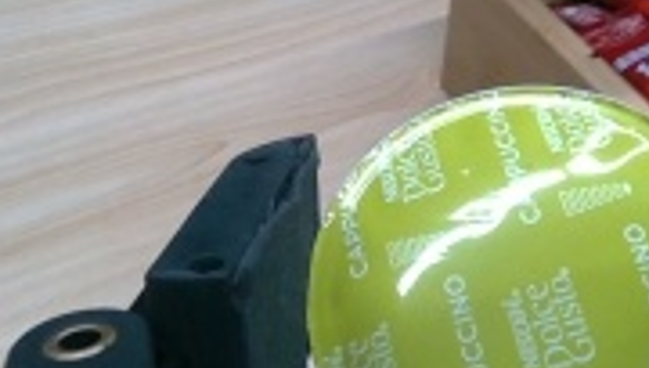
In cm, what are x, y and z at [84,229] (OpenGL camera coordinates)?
(-8.9, -1.7, -31.4)

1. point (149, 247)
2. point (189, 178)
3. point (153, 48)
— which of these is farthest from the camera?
point (153, 48)

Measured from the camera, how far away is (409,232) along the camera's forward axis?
0.081 meters

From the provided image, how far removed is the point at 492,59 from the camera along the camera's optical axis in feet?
1.031

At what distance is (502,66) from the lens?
1.009 feet

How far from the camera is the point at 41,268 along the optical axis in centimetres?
30.3

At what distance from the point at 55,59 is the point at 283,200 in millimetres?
321

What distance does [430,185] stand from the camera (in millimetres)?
83

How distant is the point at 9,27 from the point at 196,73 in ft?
0.315

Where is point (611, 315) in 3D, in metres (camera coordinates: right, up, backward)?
(0.028, -0.013, -0.073)

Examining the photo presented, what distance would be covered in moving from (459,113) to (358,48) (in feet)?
0.997

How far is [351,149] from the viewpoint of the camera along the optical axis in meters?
0.339

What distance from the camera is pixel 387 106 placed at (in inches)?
14.08

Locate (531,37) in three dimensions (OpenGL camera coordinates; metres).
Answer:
(0.077, 0.054, -0.281)

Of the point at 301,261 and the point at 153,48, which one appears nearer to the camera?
the point at 301,261

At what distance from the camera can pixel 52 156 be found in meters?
0.339

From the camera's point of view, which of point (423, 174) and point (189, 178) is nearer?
point (423, 174)

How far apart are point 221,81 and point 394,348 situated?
30.4cm

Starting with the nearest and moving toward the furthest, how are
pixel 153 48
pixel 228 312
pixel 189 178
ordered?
1. pixel 228 312
2. pixel 189 178
3. pixel 153 48

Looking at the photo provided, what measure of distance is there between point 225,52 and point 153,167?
7.8 cm

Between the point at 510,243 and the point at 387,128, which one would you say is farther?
the point at 387,128

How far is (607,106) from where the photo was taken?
0.083m

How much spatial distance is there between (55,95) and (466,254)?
317 mm
